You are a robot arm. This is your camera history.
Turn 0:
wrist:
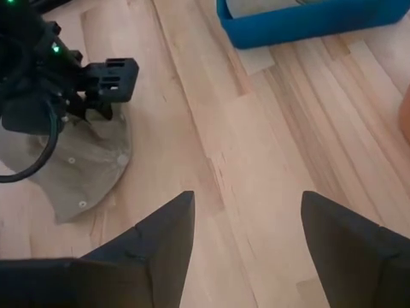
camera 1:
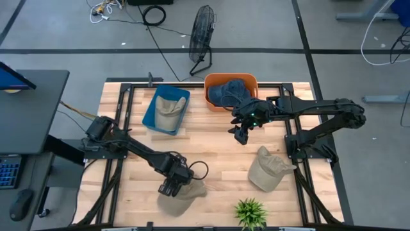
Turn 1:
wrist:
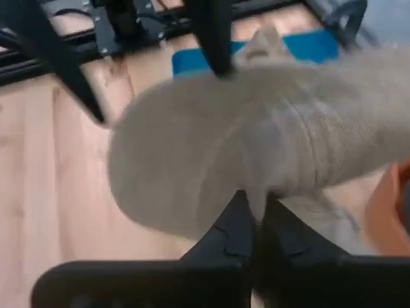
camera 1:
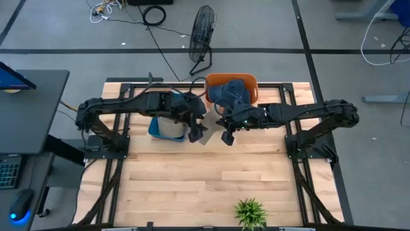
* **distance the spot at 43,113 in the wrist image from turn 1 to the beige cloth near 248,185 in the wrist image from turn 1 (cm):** 48.7
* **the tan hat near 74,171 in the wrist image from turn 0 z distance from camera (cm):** 38.2
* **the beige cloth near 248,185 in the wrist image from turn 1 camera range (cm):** 10.4
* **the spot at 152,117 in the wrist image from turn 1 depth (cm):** 15.2
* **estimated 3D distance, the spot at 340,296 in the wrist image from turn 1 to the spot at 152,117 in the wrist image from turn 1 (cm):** 12.9
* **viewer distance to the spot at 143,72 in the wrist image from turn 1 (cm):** 51.5
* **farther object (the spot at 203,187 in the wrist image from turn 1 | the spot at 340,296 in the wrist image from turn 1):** spot at 203,187 in the wrist image from turn 1
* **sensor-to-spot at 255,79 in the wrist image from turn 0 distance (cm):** 38.6
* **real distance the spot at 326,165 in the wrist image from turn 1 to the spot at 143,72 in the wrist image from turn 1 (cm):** 47.3
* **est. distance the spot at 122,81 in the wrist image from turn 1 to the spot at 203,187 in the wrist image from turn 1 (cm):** 42.5
